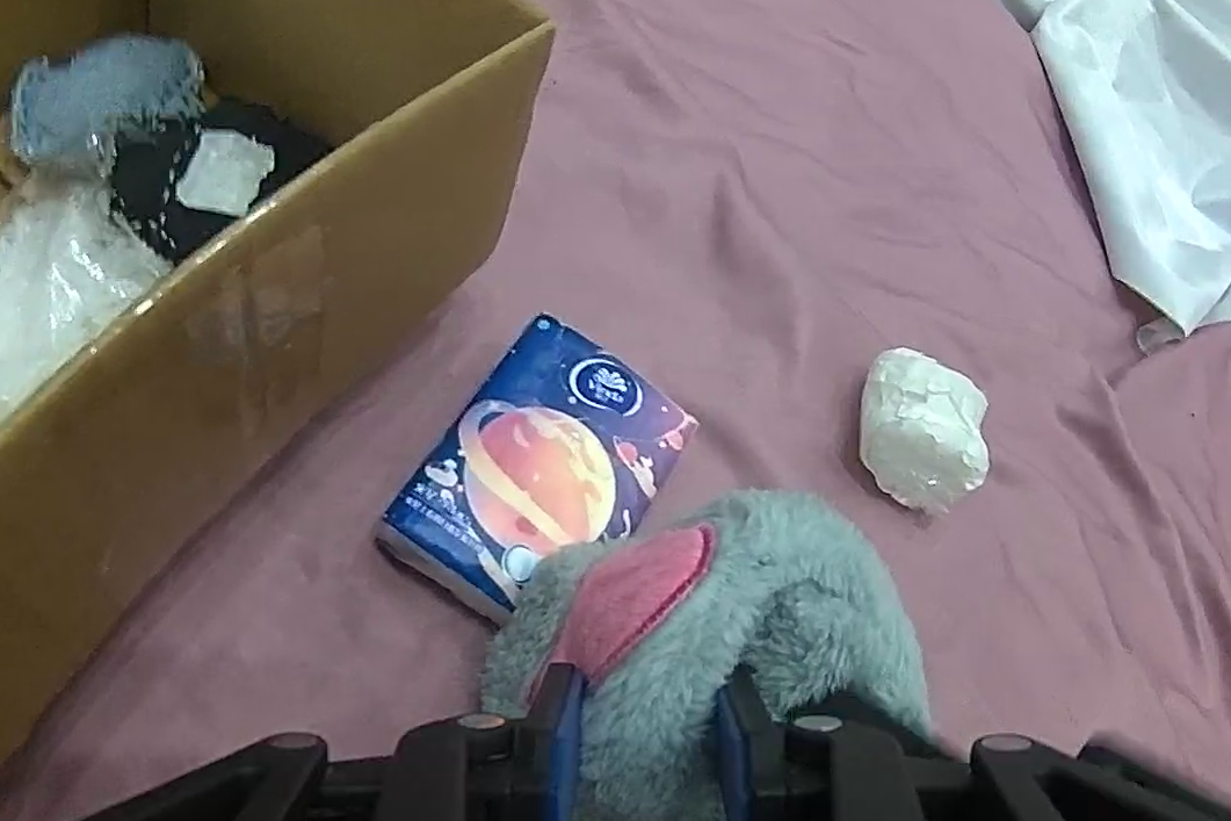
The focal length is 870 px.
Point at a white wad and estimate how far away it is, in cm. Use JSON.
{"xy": [924, 429], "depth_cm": 23.9}
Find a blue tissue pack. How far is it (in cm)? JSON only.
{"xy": [541, 458], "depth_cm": 19.8}
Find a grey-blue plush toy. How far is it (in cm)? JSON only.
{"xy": [755, 599], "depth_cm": 14.3}
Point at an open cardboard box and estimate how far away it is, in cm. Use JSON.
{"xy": [384, 167], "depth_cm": 13.6}
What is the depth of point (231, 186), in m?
0.187
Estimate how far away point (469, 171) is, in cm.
16.7
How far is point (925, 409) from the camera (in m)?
0.240
